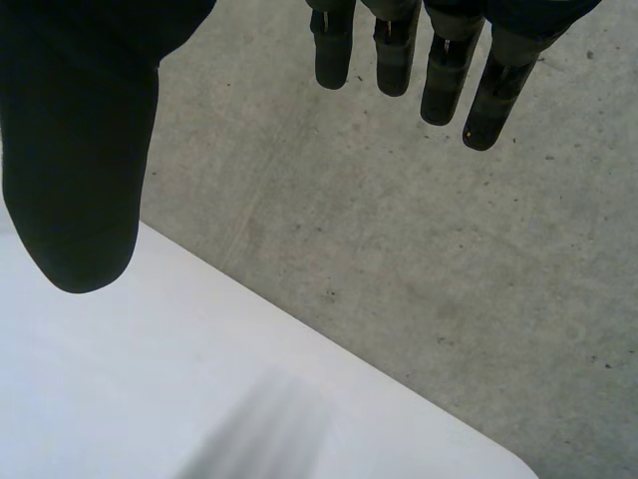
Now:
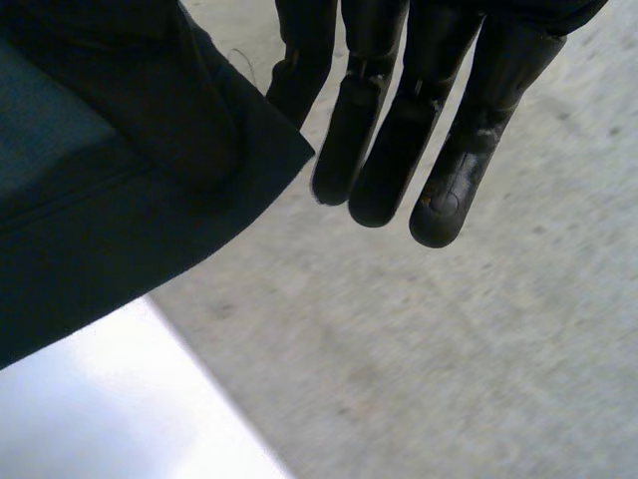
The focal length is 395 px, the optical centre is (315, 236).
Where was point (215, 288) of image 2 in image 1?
[319, 283]
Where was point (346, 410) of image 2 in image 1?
[443, 338]
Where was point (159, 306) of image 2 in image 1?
[286, 308]
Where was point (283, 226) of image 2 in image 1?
[351, 223]
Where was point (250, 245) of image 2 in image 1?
[333, 245]
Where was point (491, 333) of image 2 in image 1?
[536, 249]
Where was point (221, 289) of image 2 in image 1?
[324, 283]
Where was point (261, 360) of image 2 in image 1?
[370, 322]
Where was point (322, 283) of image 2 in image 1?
[394, 255]
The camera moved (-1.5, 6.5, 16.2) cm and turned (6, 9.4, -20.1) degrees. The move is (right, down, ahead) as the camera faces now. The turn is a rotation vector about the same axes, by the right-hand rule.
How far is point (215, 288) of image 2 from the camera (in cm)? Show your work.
Match in image 1: (319, 283)
Lens distortion: small
Corrected for the turn = (319, 283) rotated by (-6, -9.4, 20.1) degrees = (230, 313)
Disparity in y = 313 − 288 = 25 px
Pixels from centre = 313 − 236 = 77 px
Depth = (focal length × move down − pixels from centre × move ahead) / disparity = (395 × 6.5 − 77 × 16.2) / 25 = (2567.5 − 1247.4) / 25 = 1320.1 / 25 = 52.8 cm
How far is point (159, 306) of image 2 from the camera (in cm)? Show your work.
Match in image 1: (286, 308)
Lens distortion: small
Corrected for the turn = (286, 308) rotated by (-6, -9.4, 20.1) degrees = (187, 327)
Disparity in x = 187 − 159 = 28 px
Pixels from centre = 187 − 315 = -128 px
Depth = (focal length × move right − pixels from centre × move ahead) / disparity = (395 × (-1.5) − (-128) × 16.2) / 28 = (-592.5 − (-2073.6)) / 28 = 1481.1 / 28 = 52.9 cm
